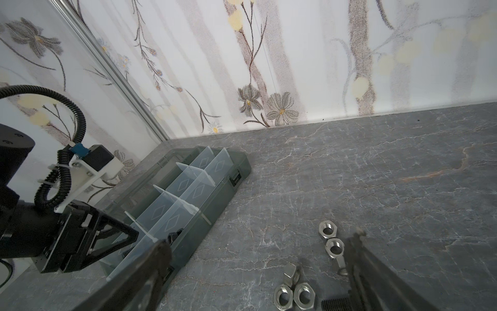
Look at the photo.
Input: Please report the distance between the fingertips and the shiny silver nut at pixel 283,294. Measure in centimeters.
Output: 17.6
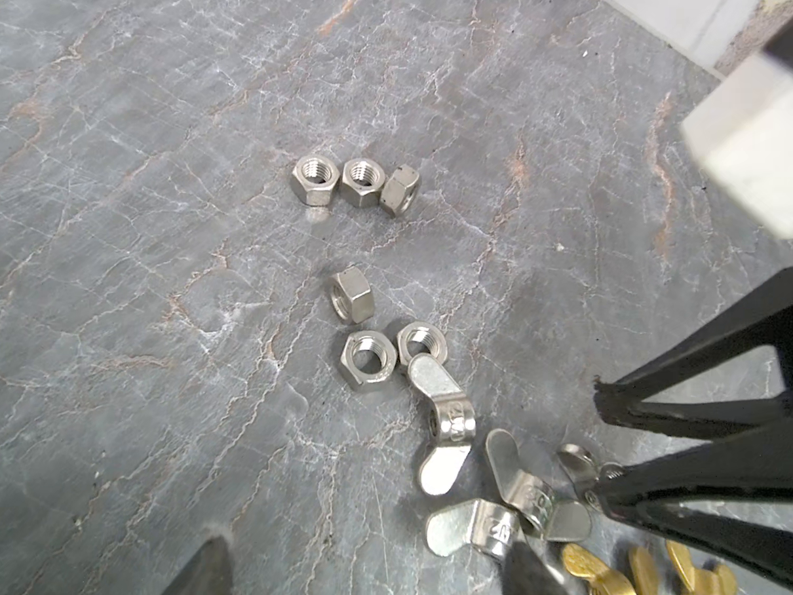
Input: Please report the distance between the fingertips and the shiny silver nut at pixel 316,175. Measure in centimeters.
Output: 19.0
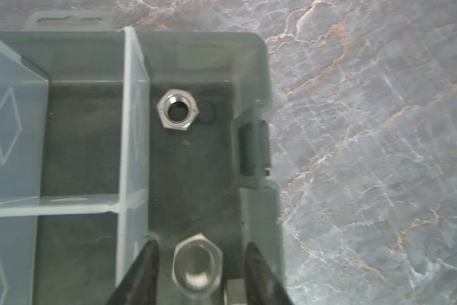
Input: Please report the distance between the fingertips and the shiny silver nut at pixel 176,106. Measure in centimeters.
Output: 8.1
